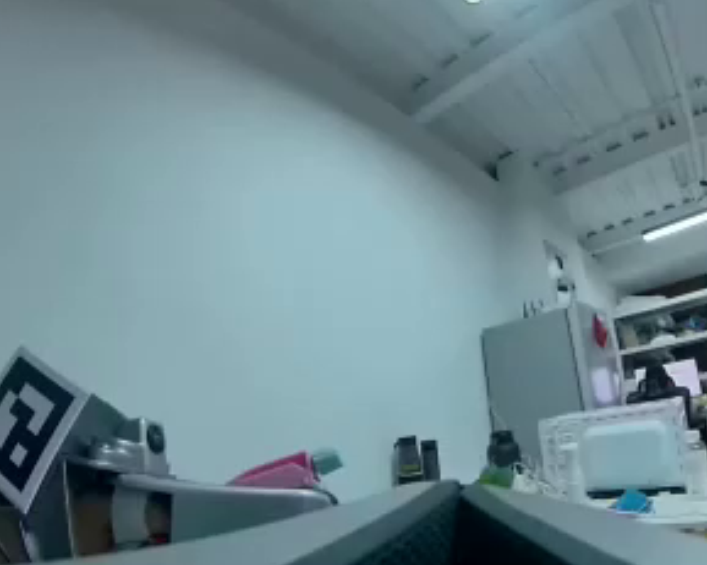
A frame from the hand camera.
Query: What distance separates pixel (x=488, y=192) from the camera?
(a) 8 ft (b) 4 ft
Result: (a)
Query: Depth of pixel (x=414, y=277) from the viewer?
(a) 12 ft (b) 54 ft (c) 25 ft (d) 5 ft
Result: (d)
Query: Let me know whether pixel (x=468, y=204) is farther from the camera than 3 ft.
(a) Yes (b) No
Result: (a)
